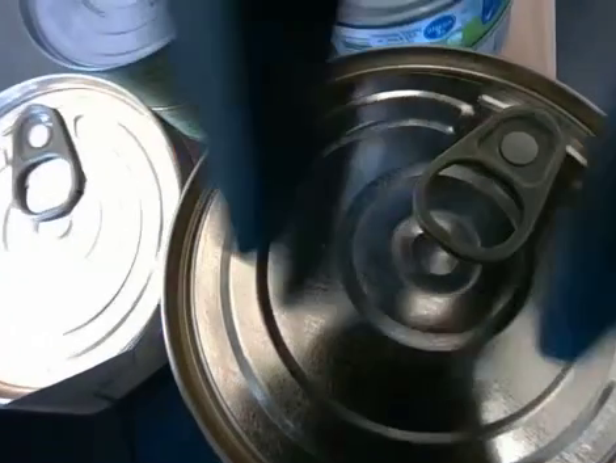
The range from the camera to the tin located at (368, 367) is 2.8 inches.
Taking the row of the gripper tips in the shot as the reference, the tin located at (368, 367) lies below it.
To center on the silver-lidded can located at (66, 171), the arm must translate left.
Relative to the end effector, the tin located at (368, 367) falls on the left.
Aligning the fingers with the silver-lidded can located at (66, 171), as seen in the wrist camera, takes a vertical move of 1.3 inches up.
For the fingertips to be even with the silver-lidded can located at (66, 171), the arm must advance 0.7 inches.
